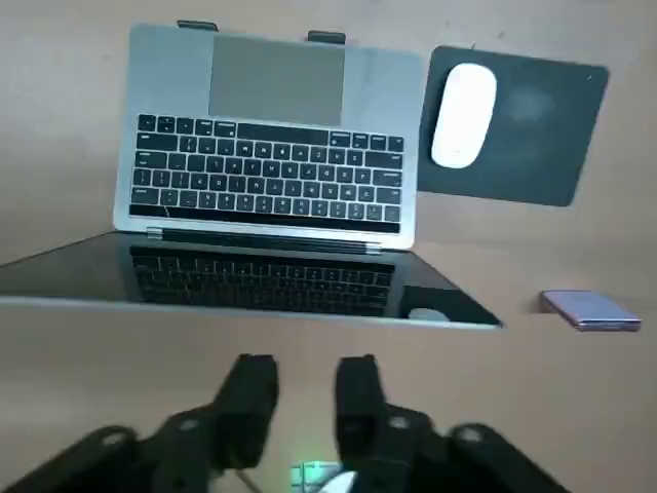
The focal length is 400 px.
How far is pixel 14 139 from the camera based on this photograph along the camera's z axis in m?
0.456

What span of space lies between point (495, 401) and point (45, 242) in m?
0.654

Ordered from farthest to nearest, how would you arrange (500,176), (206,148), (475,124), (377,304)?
1. (500,176)
2. (475,124)
3. (206,148)
4. (377,304)

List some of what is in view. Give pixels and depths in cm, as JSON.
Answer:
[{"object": "phone", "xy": [591, 310], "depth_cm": 46.9}]

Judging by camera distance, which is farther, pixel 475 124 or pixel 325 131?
pixel 475 124

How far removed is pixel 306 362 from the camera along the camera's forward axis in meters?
0.560

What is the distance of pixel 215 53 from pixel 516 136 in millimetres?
352

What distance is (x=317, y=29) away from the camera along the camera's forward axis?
43.1 centimetres

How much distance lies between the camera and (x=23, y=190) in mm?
475

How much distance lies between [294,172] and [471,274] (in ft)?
0.906

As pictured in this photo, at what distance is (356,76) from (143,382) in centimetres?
49.7

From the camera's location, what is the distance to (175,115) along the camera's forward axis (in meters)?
0.402

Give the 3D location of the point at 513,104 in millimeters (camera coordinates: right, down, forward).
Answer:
(212, -171, 459)

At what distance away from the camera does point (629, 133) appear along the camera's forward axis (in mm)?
473

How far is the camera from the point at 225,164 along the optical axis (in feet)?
1.329

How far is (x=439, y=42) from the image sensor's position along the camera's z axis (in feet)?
1.438

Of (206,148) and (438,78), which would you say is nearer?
(206,148)

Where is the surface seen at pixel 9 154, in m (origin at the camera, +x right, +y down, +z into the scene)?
(-0.377, -0.113, 0.461)
